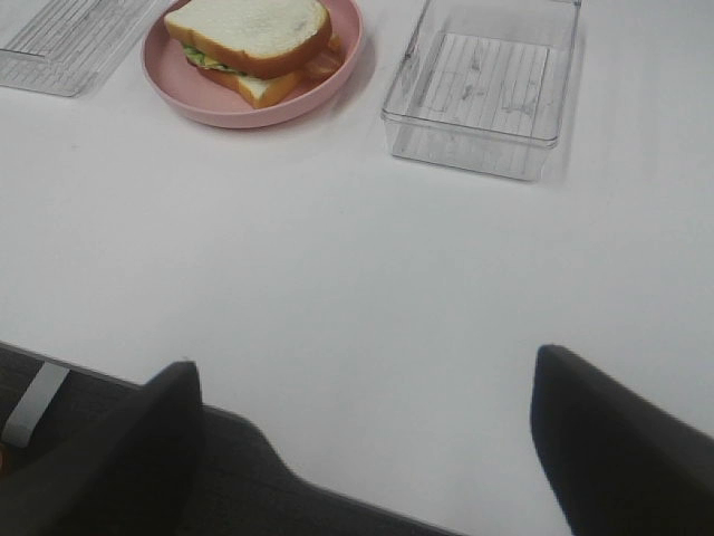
* **point <595, 236> range from camera:** 406 millimeters
* **point <249, 188> behind the dark grey floor at <68, 469> (depth):** 371 millimeters
* **Euclidean distance the dark grey floor at <68, 469> to point <249, 188>:** 382 millimeters
* **point <513, 179> camera range:** 440 millimeters
* **point <678, 325> distance from lens:** 364 millimeters
* **3D distance between point <513, 179> and point <277, 97>:** 215 millimeters
